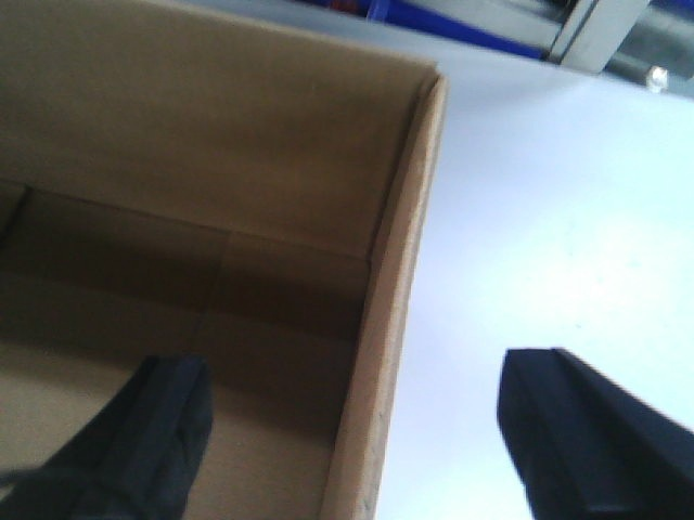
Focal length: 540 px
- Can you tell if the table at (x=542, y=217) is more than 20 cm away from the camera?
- Yes.
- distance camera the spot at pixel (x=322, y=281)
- 47.7 cm.
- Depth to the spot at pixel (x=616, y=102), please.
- 63.5 cm.
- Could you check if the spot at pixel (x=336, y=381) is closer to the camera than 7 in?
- No.
